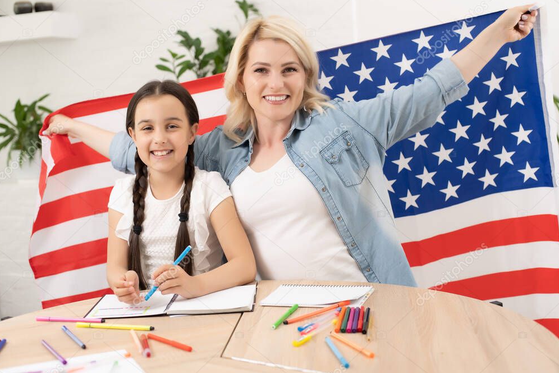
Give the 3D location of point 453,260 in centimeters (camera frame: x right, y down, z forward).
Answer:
(66, 28, 192)

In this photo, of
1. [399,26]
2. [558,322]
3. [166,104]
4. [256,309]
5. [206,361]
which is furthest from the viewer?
[399,26]

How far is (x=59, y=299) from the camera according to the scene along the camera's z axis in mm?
1943

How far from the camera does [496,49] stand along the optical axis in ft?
5.15

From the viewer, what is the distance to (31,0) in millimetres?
3167

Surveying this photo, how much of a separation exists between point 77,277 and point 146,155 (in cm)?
76

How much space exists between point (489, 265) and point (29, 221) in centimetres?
253

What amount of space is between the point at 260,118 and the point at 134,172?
18.8 inches

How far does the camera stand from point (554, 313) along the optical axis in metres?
1.78

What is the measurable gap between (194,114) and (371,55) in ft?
2.50

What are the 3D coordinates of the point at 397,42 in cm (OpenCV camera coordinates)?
(44, -54, 190)

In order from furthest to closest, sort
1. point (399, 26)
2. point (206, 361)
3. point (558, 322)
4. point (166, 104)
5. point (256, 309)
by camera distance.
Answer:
point (399, 26) > point (558, 322) > point (166, 104) > point (256, 309) > point (206, 361)

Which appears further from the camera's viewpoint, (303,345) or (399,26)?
(399,26)

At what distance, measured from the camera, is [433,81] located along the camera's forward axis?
1574mm

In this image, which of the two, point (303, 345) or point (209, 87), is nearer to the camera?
point (303, 345)

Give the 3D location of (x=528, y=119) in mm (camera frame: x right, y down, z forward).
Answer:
(870, -233, 1770)

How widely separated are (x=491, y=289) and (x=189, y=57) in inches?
83.9

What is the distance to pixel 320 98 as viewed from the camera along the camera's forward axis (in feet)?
5.71

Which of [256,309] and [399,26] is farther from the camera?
[399,26]

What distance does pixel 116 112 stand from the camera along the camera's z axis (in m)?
2.01

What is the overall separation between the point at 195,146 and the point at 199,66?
1317 millimetres

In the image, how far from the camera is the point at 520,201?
70.6 inches

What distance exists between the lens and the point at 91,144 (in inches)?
73.9
